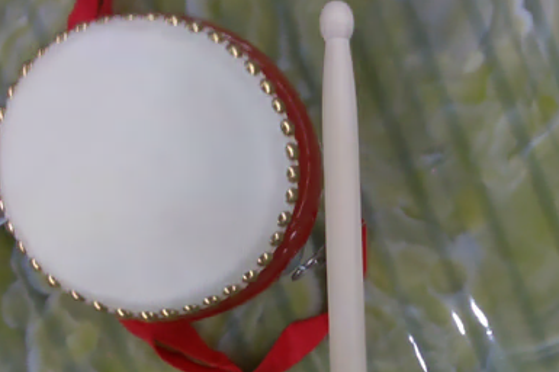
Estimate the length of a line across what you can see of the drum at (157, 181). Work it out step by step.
Actual span: about 16.3 cm
Edge pixels: (157, 15), (157, 320)
Apparent span = 320 - 15 = 305 px
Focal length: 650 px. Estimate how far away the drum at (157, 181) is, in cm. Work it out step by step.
Depth = focal length * actual span / apparent span = 650 * 16.3 / 305 = 34.7 cm
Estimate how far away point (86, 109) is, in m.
0.347
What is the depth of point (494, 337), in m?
0.471
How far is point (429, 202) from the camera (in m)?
0.462
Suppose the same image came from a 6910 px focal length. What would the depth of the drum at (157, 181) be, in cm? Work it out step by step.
Depth = focal length * actual span / apparent span = 6910 * 16.3 / 305 = 369.3 cm
